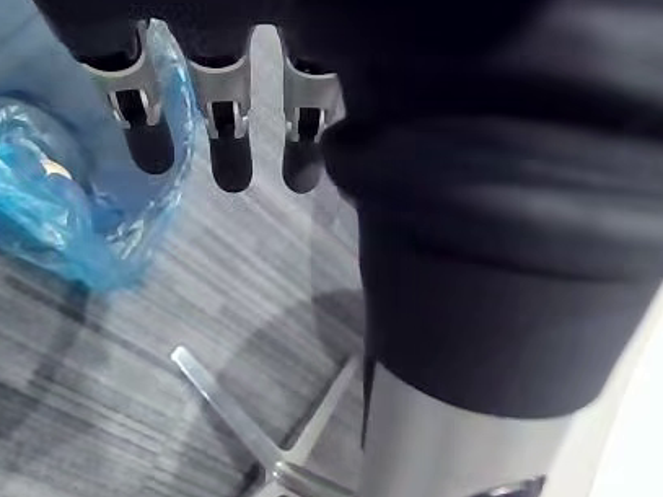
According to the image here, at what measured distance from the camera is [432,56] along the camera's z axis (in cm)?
5.1

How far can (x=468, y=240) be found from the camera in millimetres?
57

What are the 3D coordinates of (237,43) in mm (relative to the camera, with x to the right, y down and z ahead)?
(-23, -50, 119)

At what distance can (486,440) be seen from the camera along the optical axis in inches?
2.75

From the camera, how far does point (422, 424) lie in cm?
7.2

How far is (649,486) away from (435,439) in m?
0.152

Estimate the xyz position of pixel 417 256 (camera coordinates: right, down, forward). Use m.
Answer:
(0.011, 0.001, 0.062)

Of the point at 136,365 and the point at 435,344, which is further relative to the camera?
the point at 136,365

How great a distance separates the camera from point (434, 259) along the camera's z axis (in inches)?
2.40

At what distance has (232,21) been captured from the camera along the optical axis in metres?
0.077

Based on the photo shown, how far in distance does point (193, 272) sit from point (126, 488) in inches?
11.14

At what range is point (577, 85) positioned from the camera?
0.165 feet

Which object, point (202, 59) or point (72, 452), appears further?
point (72, 452)

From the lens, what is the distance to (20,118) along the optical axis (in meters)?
0.514

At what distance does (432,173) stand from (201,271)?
2.131 feet

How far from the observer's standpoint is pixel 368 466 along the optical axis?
0.087m

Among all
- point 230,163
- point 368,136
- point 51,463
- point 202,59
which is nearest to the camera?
point 368,136

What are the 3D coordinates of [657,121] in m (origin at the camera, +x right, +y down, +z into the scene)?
(0.034, -0.013, 0.052)

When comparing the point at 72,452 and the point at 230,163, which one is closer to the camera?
the point at 230,163

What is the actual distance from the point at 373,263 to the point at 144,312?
0.619 metres

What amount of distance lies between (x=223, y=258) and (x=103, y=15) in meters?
0.628

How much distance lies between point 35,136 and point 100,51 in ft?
1.658

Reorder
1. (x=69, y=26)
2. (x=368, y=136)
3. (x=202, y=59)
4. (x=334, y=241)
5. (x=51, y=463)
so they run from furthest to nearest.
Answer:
(x=334, y=241) > (x=51, y=463) > (x=202, y=59) > (x=69, y=26) > (x=368, y=136)
